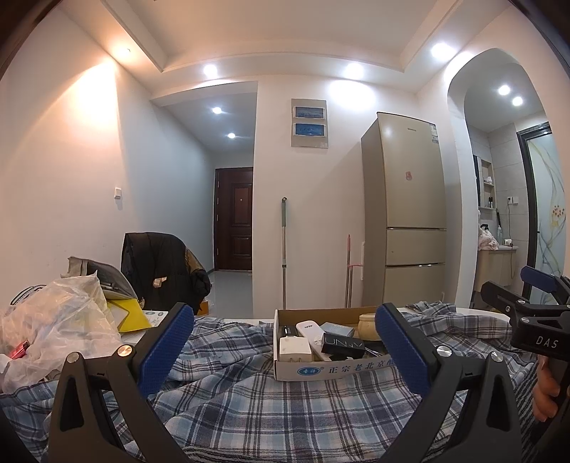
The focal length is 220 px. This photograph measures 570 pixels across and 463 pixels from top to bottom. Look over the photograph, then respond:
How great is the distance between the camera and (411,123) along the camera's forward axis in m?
1.229

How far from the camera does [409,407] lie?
0.181 metres

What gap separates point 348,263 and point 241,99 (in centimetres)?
217.4

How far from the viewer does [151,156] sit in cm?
203.4

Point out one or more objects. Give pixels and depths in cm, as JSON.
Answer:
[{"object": "black carton", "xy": [342, 344], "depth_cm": 29.6}, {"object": "blue plaid cloth", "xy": [270, 402], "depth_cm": 22.3}, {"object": "open cardboard box", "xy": [321, 370], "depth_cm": 26.3}, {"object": "white remote-like stick", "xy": [312, 329], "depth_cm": 36.8}, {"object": "white charger", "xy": [294, 349], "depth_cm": 29.0}, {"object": "beige fridge", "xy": [406, 214], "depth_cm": 127.9}]

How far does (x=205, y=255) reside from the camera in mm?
3963

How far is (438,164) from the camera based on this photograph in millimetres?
1243

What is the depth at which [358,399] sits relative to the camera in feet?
0.719

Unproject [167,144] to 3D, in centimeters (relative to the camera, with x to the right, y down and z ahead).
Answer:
(-153.0, -125.2, 235.7)

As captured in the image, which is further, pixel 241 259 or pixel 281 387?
pixel 241 259

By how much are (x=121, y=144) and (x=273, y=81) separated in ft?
5.175

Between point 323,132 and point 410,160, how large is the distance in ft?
2.686

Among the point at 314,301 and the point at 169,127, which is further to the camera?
the point at 169,127

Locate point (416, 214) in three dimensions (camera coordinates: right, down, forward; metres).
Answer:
(0.889, -0.177, 1.274)

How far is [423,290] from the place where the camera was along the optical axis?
1.307 meters

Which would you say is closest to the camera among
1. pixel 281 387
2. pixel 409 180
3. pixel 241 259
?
pixel 281 387

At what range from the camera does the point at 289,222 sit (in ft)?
5.861

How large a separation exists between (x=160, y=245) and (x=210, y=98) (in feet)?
6.157
